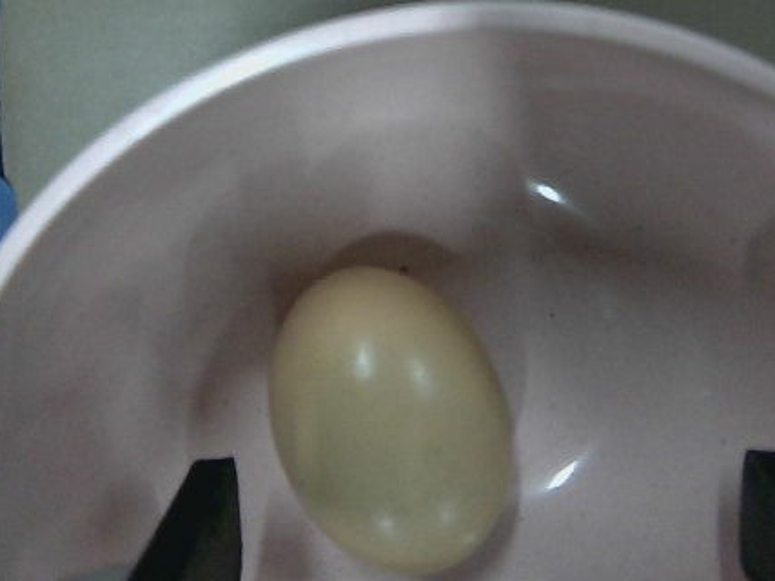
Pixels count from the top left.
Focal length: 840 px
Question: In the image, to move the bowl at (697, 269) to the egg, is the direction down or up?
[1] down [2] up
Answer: 1

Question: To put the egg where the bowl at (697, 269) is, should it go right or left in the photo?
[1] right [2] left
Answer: 1

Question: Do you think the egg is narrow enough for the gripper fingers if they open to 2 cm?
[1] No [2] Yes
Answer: 1

